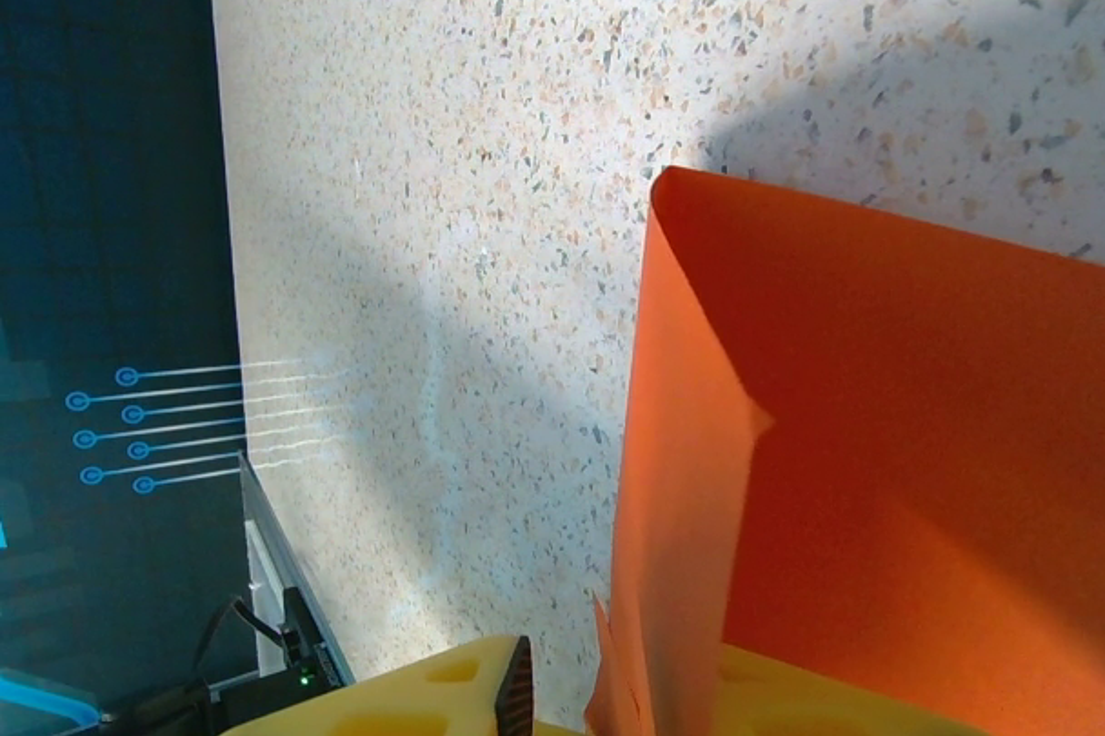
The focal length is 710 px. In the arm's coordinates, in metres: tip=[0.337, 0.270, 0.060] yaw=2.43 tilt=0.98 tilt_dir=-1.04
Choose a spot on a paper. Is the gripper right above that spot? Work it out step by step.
Paper: at (909, 509)
Spot straight below the gripper: (788, 593)
Gap right in the image ≈ 0.017 m
Gap up in the image ≈ 0.017 m
Image right, in the arm's axes = (cos(yaw), sin(yaw)) = (cos(2.43), sin(2.43)) = (-0.757, 0.653)
Image up, in the arm's axes = (-sin(yaw), cos(yaw)) = (-0.653, -0.757)
Move = gap right × image right + gap up × image up = 0.017 × (-0.757, 0.653) + 0.017 × (-0.653, -0.757) = (-0.024, -0.002) m
Target = tip + move = (0.337, 0.270) + (-0.024, -0.002) = (0.313, 0.268) m
Length of the move = √((-0.024)² + (-0.002)²) = 0.024 m
Lined up (within 0.02 m)? 0.024 ≥ 0.02, so no
